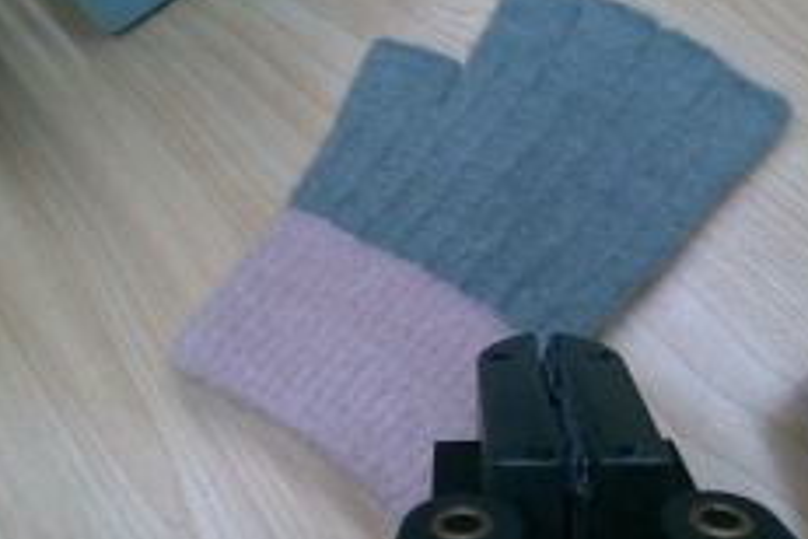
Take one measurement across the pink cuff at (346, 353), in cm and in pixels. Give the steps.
Real span ≈ 5.1 cm
Edges: (294, 429), (410, 262)
Span in the image = √((410 − 294)² + (429 − 262)²) = 203 px
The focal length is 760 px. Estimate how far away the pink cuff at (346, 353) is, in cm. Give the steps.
Distance = focal length × real span / span in the image = 760 × 5.1 / 203 = 19.1 cm
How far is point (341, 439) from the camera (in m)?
0.179
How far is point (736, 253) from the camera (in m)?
0.198
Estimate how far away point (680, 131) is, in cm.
20.9
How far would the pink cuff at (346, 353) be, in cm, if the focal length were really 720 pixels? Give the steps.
Distance = focal length × real span / span in the image = 720 × 5.1 / 203 = 18.1 cm
